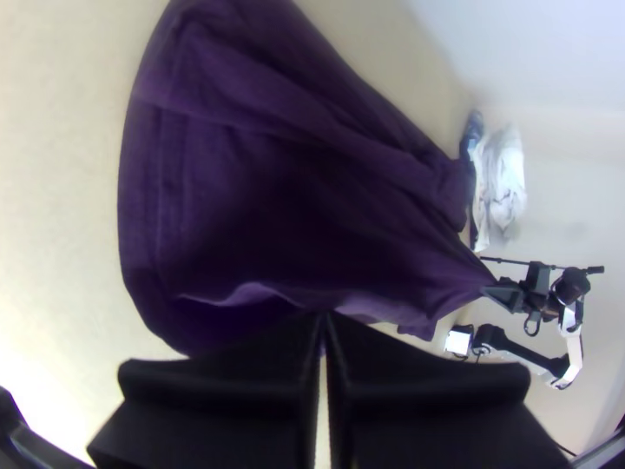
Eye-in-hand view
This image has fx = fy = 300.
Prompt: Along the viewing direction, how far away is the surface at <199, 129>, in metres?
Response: 0.167 m

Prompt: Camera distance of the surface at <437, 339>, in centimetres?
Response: 61.1 cm

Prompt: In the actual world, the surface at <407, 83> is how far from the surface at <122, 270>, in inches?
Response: 17.0 in

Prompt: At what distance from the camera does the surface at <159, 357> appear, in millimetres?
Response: 164 mm

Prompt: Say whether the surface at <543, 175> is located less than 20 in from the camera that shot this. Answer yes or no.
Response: No

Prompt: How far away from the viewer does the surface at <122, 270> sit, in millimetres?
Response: 148 mm

